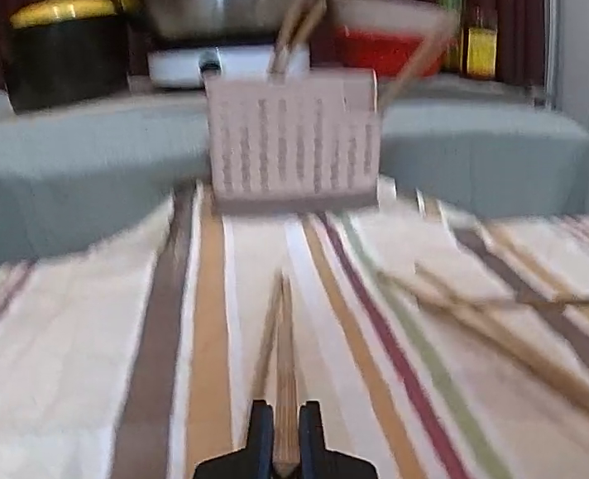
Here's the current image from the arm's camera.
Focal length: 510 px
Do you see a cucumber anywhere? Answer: no
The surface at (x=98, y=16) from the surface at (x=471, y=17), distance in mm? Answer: about 602 mm
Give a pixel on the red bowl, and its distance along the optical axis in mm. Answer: (x=391, y=40), 733 mm
